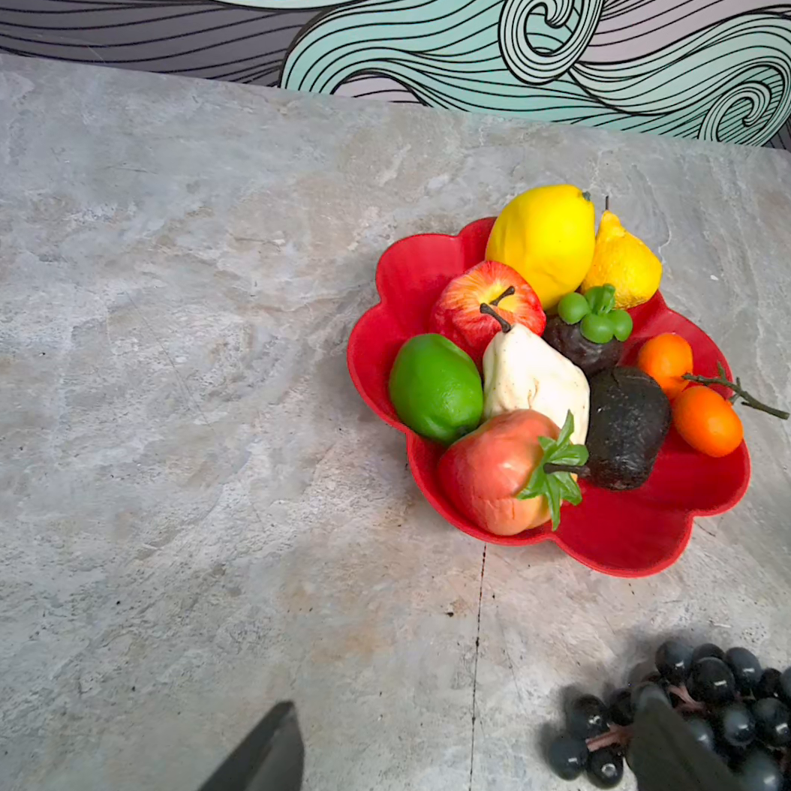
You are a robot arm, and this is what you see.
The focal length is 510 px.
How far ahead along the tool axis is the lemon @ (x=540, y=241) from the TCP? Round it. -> Around 28 cm.
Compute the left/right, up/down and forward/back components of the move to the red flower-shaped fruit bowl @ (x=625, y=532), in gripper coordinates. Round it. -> Right 9 cm, down 8 cm and forward 16 cm.
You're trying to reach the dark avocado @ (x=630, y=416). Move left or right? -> Right.
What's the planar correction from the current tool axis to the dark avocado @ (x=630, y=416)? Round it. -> Right 10 cm and down 4 cm.
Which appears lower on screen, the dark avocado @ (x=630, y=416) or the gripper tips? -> The gripper tips.
